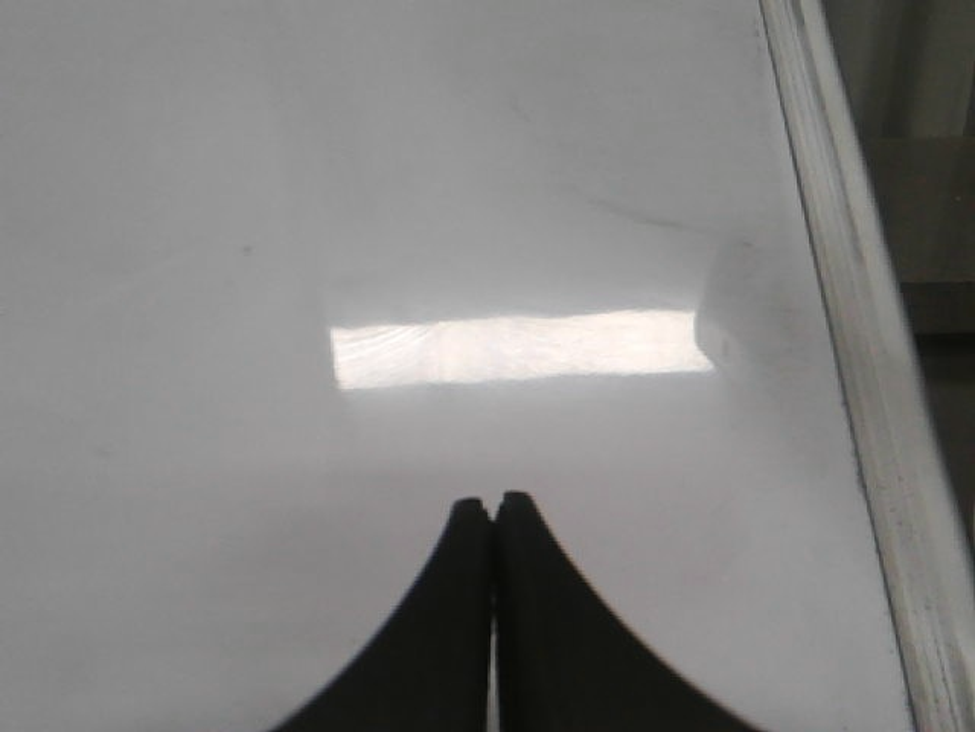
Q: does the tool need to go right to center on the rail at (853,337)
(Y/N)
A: Y
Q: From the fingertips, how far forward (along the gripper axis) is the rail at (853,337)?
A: approximately 9.5 cm
